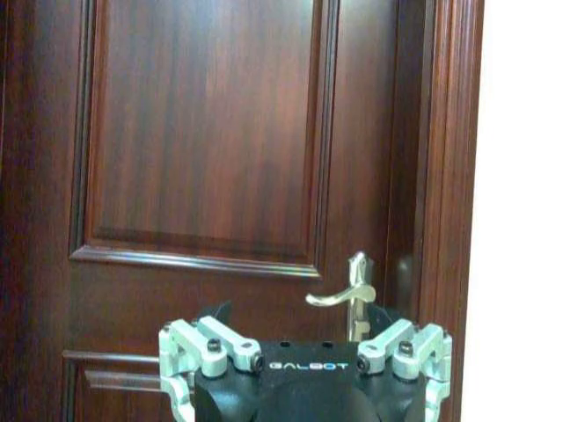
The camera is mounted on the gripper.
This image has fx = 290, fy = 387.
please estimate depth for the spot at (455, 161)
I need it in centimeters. 41.3 centimeters.
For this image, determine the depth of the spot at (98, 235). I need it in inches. 19.7 inches.
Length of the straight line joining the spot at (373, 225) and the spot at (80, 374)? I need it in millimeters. 552 millimeters.
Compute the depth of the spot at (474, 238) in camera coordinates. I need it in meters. 0.449 meters.
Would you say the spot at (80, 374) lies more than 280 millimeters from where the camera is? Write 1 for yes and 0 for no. 1
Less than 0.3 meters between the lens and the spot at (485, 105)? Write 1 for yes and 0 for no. 0
